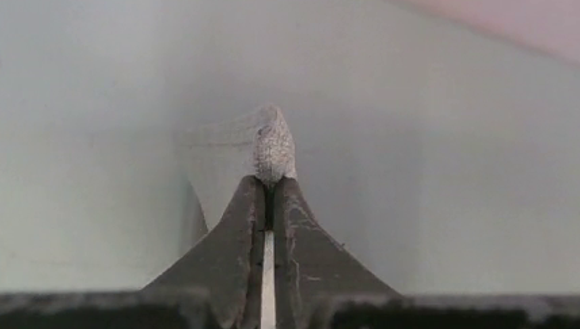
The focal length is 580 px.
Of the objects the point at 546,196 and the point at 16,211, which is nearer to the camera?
the point at 16,211

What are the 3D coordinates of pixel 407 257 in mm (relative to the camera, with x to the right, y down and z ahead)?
(127, 100, 640)

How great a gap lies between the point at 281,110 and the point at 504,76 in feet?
1.26

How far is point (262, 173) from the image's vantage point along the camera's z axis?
0.450 ft

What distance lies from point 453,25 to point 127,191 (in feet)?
1.74

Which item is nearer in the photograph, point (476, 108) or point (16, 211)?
point (16, 211)

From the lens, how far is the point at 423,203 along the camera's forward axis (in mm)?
680

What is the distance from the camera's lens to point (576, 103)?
0.89 meters

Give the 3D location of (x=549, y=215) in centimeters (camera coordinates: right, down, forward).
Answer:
(33.9, 6.6, 76.9)

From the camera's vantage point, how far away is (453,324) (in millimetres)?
34

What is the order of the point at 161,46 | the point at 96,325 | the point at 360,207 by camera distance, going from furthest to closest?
the point at 360,207
the point at 161,46
the point at 96,325

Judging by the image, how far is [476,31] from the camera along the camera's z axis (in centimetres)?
83.2

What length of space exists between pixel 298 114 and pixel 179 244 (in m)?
0.20

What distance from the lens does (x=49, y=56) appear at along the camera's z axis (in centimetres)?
53.3

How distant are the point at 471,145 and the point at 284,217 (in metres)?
0.68

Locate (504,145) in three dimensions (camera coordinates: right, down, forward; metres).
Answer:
(0.287, -0.026, 0.781)

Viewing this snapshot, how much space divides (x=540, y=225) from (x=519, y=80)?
22.1 cm

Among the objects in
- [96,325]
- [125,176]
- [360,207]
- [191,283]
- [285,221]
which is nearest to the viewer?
[96,325]

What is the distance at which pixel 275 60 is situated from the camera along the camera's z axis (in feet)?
2.15

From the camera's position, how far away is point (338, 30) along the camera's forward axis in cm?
71.6

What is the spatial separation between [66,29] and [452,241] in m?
0.48

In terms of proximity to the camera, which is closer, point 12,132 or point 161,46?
point 12,132

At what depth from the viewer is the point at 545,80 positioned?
87.6 cm
